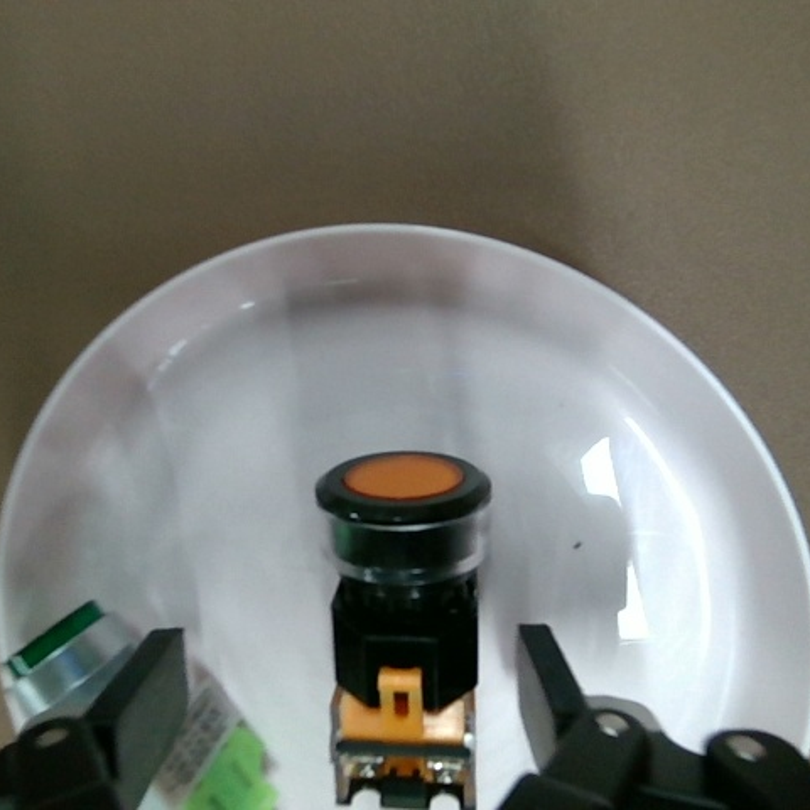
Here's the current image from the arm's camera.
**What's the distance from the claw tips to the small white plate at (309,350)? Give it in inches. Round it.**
3

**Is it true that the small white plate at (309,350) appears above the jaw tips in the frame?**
yes

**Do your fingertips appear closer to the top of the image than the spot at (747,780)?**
yes

